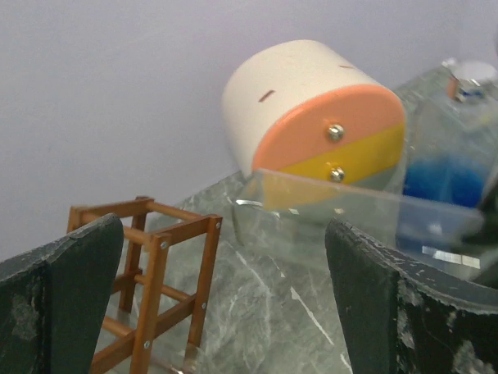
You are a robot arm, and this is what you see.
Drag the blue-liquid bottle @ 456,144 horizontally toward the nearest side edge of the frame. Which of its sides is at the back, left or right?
left
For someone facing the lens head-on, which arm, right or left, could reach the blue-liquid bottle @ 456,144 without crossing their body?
left
